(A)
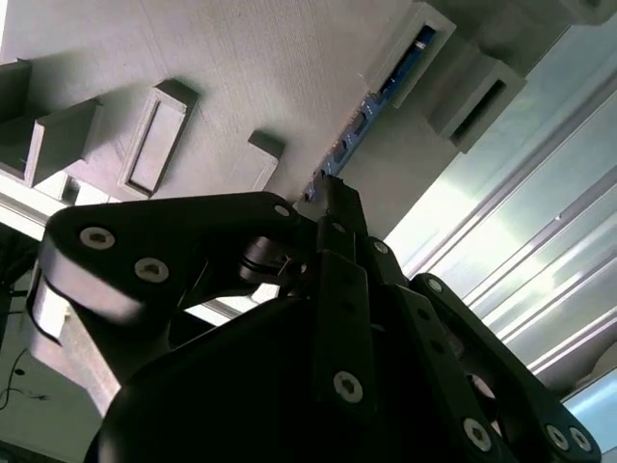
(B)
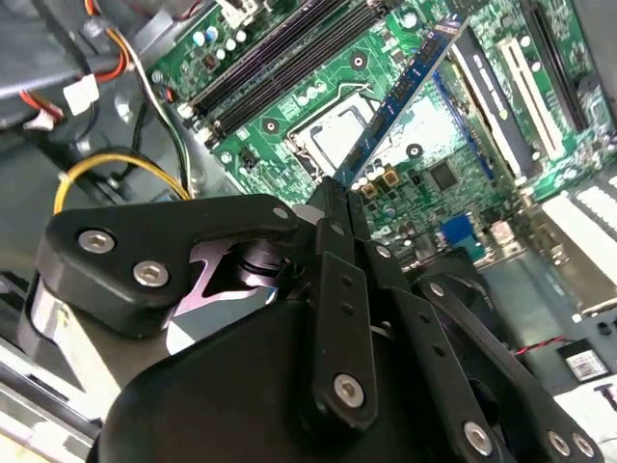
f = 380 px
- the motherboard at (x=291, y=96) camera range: 26.6 cm
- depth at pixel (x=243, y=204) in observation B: 11.1 cm
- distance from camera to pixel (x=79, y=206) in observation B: 29.7 cm
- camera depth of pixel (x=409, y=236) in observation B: 31.5 cm
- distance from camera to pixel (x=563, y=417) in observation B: 8.8 cm
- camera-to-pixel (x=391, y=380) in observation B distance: 8.1 cm
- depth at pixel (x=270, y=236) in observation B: 11.1 cm
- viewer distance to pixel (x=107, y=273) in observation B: 7.0 cm
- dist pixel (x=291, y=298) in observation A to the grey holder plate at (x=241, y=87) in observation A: 11.8 cm
